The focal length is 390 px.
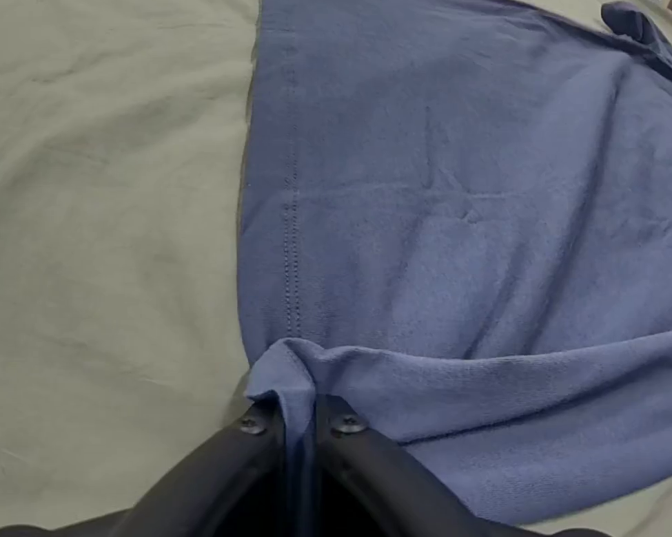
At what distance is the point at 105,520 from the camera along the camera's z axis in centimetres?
5.5

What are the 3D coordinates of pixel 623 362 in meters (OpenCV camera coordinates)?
(0.107, 0.037, 0.119)

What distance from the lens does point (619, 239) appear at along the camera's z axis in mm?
161

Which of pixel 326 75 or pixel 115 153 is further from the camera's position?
pixel 326 75

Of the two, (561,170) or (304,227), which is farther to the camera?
(561,170)

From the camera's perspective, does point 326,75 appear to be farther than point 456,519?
Yes

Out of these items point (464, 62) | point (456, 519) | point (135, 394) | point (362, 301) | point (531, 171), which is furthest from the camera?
point (464, 62)

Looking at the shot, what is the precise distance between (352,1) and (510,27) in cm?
14.4

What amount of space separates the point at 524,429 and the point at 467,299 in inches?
1.92

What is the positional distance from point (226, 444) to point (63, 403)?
0.194ft

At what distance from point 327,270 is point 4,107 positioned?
0.679 feet

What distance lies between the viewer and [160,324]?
0.373ft

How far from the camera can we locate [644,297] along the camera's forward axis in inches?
5.63

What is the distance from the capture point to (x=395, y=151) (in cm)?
16.9

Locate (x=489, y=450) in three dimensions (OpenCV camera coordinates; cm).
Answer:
(4.7, 5.7, 10.8)

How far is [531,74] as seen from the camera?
0.779ft

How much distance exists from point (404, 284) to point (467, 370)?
0.036 meters

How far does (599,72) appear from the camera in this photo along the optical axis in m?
0.258

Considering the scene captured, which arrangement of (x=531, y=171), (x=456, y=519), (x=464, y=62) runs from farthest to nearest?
(x=464, y=62) > (x=531, y=171) > (x=456, y=519)

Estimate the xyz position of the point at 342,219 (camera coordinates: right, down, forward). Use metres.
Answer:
(0.002, -0.018, 0.145)

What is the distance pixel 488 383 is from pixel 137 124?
177mm

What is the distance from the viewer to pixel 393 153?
0.551 feet

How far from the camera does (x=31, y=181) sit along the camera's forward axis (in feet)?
0.433
